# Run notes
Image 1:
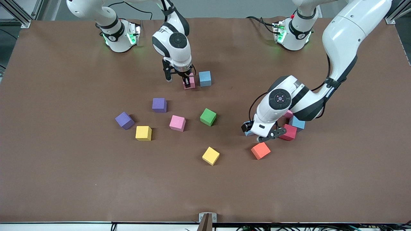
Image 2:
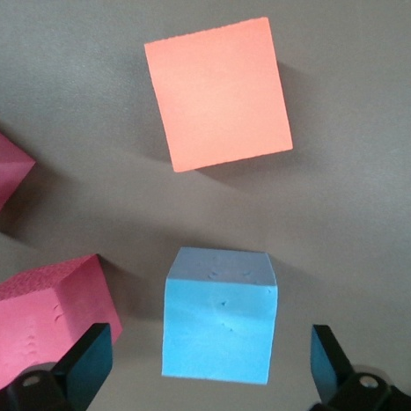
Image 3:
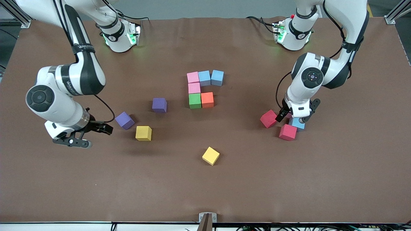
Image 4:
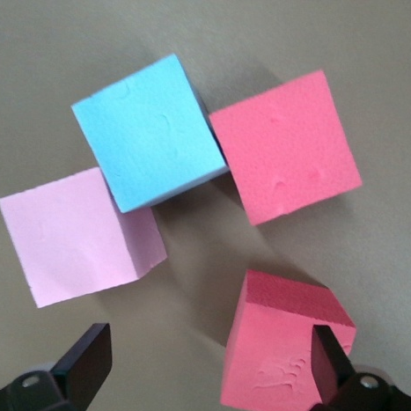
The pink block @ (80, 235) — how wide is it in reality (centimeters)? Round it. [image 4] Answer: 8 cm
